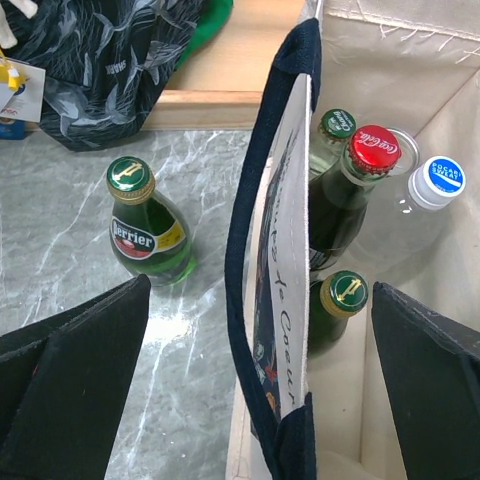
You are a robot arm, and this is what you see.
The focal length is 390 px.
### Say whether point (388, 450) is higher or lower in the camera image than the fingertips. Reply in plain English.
Point (388, 450) is lower in the camera image.

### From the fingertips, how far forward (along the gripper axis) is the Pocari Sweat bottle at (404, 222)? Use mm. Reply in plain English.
To be level with the Pocari Sweat bottle at (404, 222), the gripper must still advance 112 millimetres.

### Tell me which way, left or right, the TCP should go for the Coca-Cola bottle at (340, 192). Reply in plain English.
Relative to the end effector, the Coca-Cola bottle at (340, 192) falls on the right.

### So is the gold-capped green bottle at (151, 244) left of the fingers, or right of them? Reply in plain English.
To center on the gold-capped green bottle at (151, 244), the arm must translate left.

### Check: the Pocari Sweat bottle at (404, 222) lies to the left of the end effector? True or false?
false

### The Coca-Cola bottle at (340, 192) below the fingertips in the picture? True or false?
False.

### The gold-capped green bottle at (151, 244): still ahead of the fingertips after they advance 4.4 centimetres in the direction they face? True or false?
true

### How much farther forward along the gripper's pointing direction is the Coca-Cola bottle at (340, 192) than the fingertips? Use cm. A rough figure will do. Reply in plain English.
Measured along the approach axis, the fingertips are short of the Coca-Cola bottle at (340, 192) by 9 centimetres.

